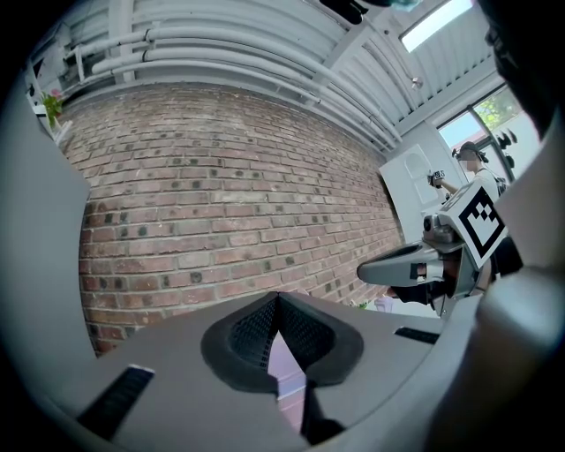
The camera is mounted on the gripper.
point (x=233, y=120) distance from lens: 64.0cm
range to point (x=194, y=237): 41.5cm
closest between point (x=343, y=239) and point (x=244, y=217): point (x=244, y=217)
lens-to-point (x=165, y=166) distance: 42.1cm
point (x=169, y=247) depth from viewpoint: 36.8cm
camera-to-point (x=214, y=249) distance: 43.8cm
